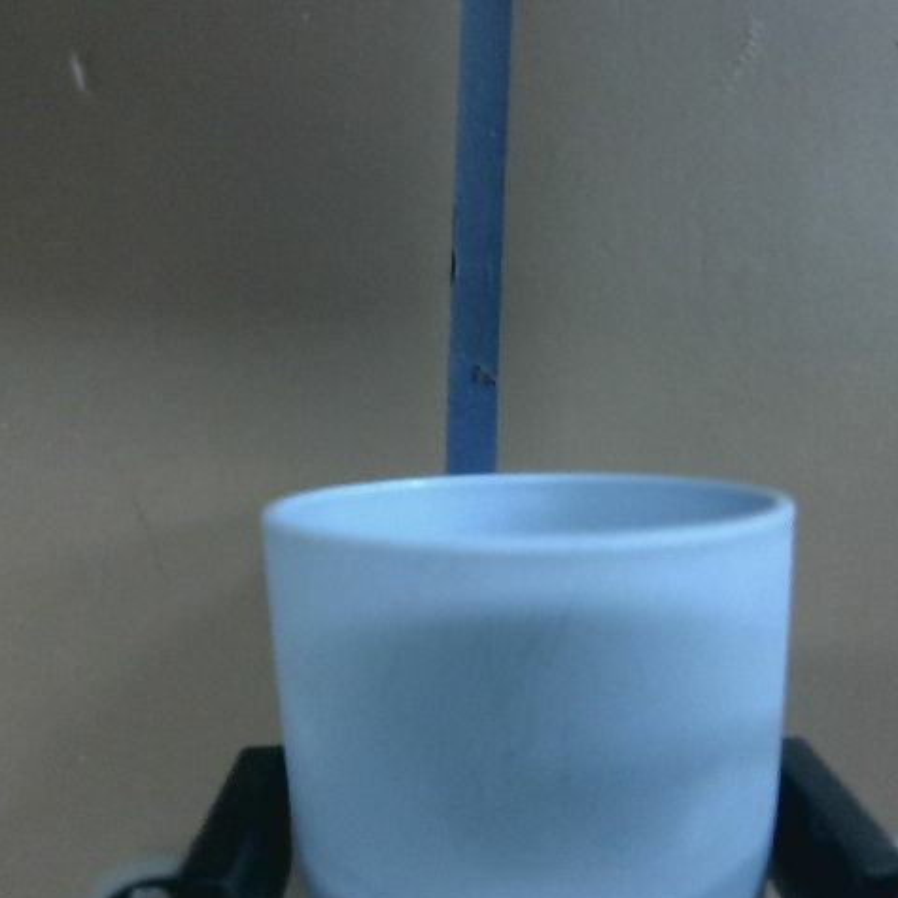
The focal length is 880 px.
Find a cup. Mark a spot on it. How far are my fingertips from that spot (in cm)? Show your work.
Where the fingertips would meet: at (519, 773), depth ~ 16.0 cm
Cup: at (532, 666), depth ~ 11.0 cm
Ahead = object depth - fingertip depth = 11.0 - 16.0 = -5.0 cm
Right of the fingertips ~ -0.2 cm
Down from the fingertips ~ -3.2 cm
Straight-line distance = sqrt(ahead**2 + right**2 + down**2) = sqrt((-5.0)**2 + (-0.2)**2 + (-3.2)**2) = 5.9 cm
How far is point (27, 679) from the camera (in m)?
0.162
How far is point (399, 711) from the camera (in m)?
0.115
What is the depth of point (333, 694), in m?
0.121
